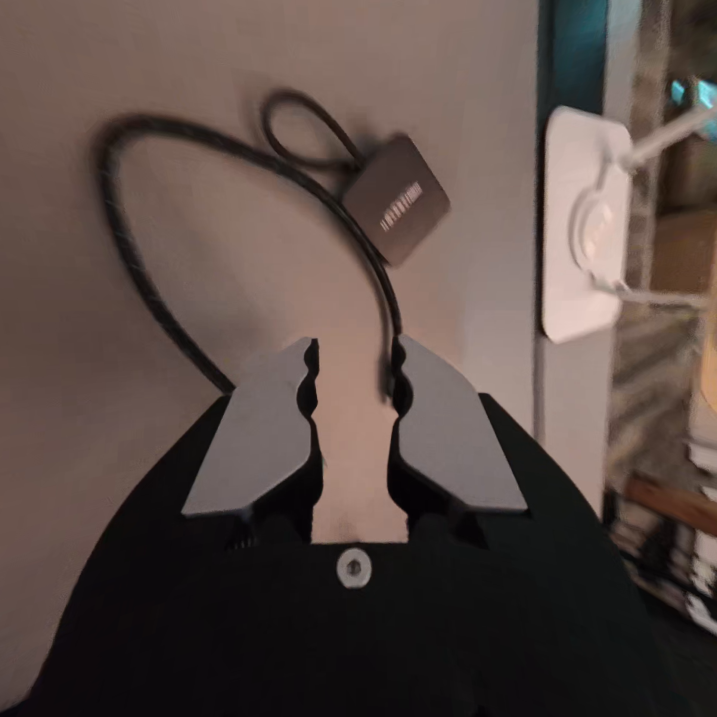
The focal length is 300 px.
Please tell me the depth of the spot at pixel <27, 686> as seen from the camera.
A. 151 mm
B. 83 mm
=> A.
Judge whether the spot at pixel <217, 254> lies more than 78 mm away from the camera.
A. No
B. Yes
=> B.
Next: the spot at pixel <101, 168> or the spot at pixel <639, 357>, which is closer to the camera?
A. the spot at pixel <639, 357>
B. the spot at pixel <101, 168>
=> B.
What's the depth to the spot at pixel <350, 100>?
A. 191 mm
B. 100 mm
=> A.
